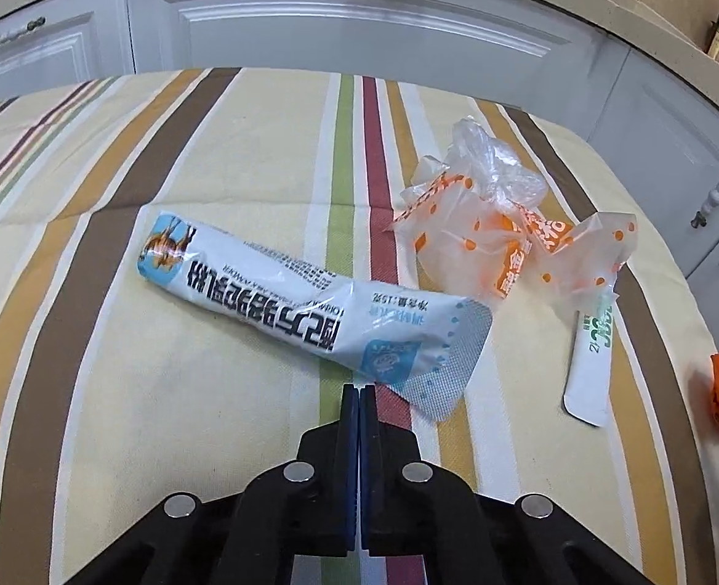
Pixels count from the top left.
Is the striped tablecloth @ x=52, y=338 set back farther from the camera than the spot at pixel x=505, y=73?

No

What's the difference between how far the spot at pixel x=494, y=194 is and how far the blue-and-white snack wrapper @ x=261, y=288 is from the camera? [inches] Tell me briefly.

The spot at pixel x=494, y=194 is farther by 1.9 inches.

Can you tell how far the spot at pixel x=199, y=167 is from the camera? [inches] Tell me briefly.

Estimated at 7.8 inches.

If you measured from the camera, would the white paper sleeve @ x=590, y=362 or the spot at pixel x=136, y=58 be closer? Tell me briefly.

Pretty sure it's the white paper sleeve @ x=590, y=362.

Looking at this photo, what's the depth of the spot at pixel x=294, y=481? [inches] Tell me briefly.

2.8 inches.

